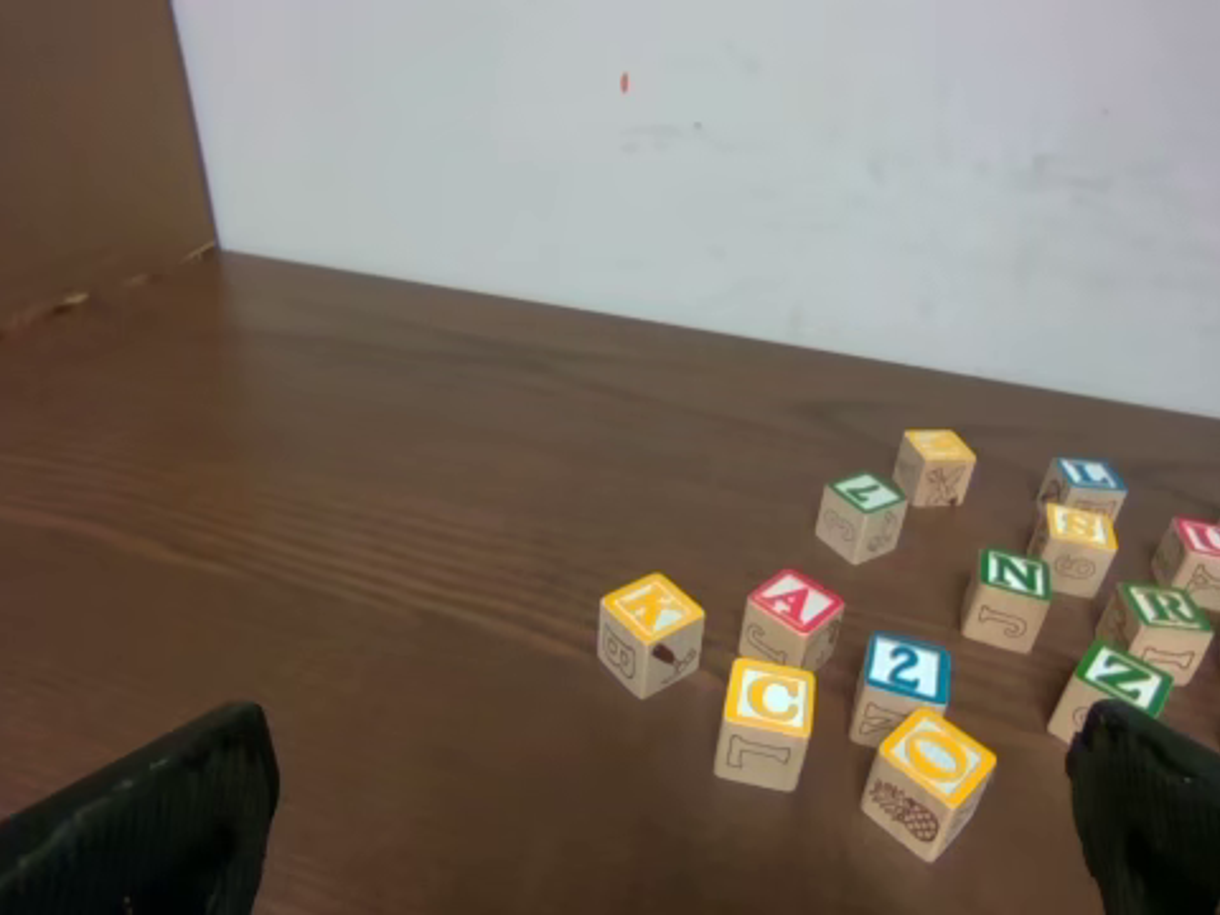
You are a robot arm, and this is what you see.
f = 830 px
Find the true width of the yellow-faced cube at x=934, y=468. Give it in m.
I'd estimate 0.041 m.

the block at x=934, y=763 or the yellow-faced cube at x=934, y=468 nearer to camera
Looks like the block.

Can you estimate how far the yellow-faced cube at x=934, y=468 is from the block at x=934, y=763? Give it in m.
I get 0.200 m.

